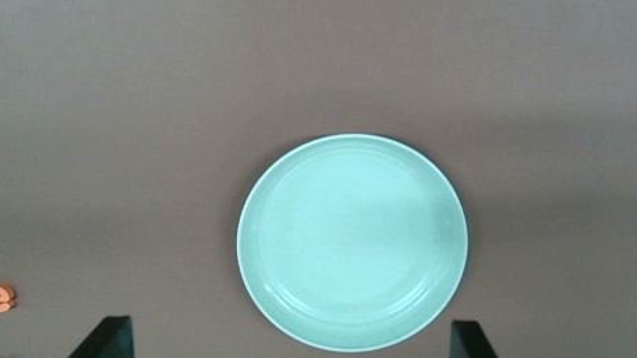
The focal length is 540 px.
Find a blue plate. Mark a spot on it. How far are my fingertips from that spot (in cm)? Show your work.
Where the fingertips would meet: at (296, 332), depth ≈ 16.4 cm
Blue plate: at (351, 238), depth ≈ 48.3 cm
Forward = object depth - fingertip depth = 48.3 - 16.4 = 31.9 cm
Right of the fingertips ≈ 2.8 cm
Down from the fingertips ≈ 3.2 cm
Straight-line distance = √(forward² + right² + down²) = √(31.9² + 2.8² + 3.2²) = 32.2 cm
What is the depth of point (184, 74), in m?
0.46
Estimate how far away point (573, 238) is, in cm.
49.0
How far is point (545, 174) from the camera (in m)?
0.48
